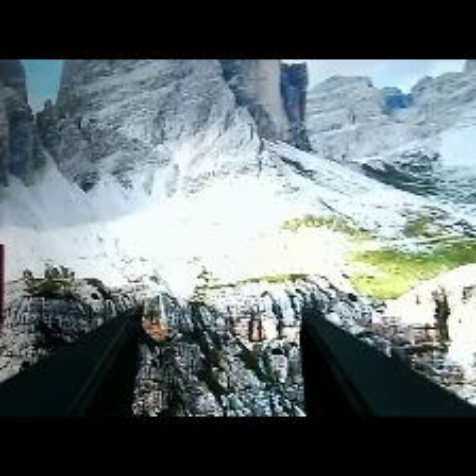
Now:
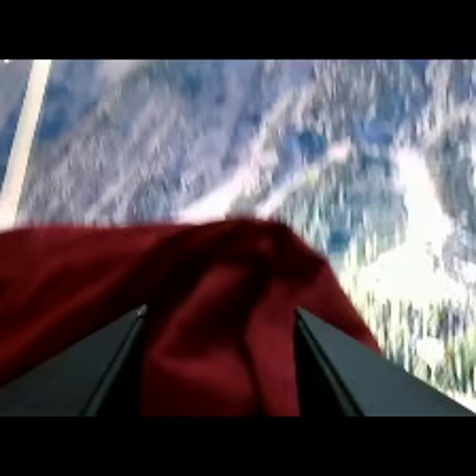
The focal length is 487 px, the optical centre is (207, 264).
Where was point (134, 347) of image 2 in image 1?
on the gripper
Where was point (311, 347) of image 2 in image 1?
on the gripper
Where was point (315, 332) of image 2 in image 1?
on the gripper
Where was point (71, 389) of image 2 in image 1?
on the gripper
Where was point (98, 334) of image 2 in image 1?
on the gripper
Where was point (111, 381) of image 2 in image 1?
on the gripper
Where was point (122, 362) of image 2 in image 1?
on the gripper
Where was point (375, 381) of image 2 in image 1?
on the gripper
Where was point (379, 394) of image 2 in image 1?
on the gripper
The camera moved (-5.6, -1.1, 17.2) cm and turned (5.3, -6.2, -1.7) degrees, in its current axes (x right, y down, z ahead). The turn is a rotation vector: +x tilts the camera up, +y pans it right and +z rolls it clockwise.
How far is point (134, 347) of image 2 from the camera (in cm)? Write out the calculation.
Same point in image 1: it moves with the camera, so can't triangulate
Depth by eye ≈ 14.7 cm
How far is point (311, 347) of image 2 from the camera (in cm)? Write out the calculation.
Same point in image 1: it moves with the camera, so can't triangulate
Depth by eye ≈ 14.2 cm
